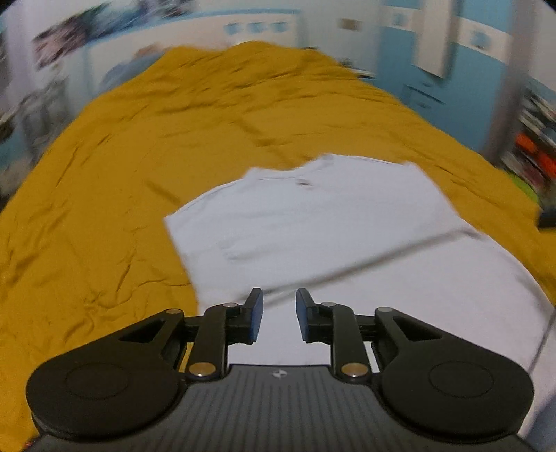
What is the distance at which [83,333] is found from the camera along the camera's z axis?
0.25 metres

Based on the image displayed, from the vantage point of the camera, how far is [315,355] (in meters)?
0.23

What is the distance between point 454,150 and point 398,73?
150.6 cm

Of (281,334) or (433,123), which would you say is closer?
(281,334)

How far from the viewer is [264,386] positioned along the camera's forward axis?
5.6 centimetres

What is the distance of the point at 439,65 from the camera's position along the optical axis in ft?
3.98

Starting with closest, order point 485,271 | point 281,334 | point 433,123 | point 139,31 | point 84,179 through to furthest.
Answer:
point 281,334 → point 485,271 → point 84,179 → point 139,31 → point 433,123

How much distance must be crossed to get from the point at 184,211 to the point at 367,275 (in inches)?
11.70

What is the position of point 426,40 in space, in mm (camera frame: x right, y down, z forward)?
(1027, -1340, 1197)

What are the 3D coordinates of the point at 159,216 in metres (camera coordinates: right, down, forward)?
(-0.203, -0.031, 0.412)

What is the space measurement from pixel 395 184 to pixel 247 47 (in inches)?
49.58

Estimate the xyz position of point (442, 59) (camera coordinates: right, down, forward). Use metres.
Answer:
(1.074, -1.143, 1.156)

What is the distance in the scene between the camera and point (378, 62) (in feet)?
5.70

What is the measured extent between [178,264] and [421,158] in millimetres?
575

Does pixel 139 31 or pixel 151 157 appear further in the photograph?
pixel 139 31

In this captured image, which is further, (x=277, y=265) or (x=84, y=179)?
(x=84, y=179)

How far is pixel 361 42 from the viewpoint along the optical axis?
1.60 metres

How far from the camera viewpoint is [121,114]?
81.9 centimetres

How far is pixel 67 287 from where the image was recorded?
0.30 meters

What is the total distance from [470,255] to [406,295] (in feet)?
0.49

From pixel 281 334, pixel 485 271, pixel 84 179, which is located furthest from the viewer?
pixel 84 179

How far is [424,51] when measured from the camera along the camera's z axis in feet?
4.15

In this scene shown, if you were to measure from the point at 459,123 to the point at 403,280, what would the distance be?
1628 millimetres
